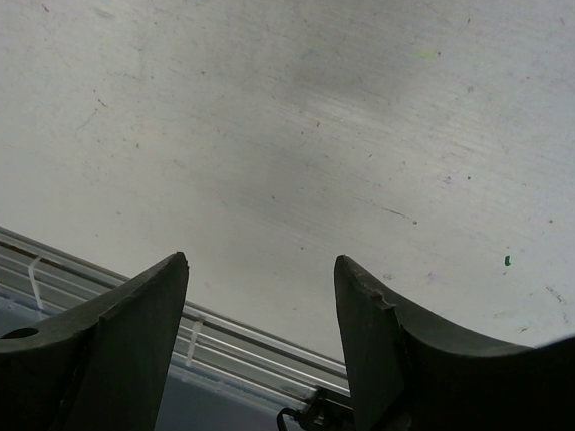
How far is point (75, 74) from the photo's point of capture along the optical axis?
238 mm

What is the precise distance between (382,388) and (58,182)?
0.958 ft

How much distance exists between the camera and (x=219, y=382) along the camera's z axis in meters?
0.406

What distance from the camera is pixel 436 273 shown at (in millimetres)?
264

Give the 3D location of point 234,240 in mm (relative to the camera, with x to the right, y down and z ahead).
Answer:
(-39, 18, 287)

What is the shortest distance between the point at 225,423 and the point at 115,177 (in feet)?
1.078

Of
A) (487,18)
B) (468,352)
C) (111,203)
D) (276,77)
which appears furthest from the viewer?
(111,203)

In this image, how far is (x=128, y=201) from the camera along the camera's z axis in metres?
0.288

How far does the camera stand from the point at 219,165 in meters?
0.253

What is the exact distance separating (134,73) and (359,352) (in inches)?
8.05

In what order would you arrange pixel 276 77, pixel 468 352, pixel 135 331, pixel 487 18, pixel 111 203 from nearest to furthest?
pixel 468 352 < pixel 135 331 < pixel 487 18 < pixel 276 77 < pixel 111 203

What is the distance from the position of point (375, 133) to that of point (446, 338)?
161mm

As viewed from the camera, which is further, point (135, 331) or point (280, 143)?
point (280, 143)

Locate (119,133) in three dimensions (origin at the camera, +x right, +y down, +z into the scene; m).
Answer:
(-0.111, -0.054, 0.256)

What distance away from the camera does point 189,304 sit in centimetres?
34.1

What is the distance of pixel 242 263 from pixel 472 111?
183mm

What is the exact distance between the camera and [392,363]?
79 millimetres

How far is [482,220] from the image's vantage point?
0.770 feet

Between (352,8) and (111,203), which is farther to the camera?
(111,203)

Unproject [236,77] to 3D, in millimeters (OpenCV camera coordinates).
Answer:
(-29, -77, 218)

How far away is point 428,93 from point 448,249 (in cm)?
10.2

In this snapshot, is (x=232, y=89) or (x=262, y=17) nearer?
(x=262, y=17)

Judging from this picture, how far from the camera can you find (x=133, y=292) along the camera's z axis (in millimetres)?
102
